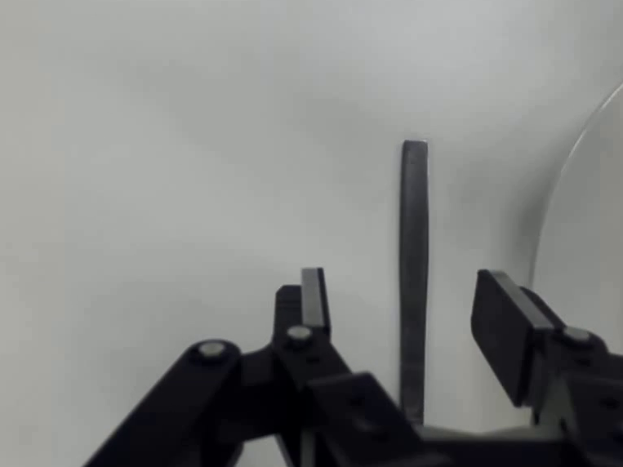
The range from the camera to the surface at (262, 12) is 24 centimeters.
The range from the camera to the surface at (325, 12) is 24 centimeters.
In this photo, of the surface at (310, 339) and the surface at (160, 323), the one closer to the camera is the surface at (310, 339).
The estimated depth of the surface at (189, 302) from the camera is 22 centimeters.
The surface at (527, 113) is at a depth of 24 centimeters.
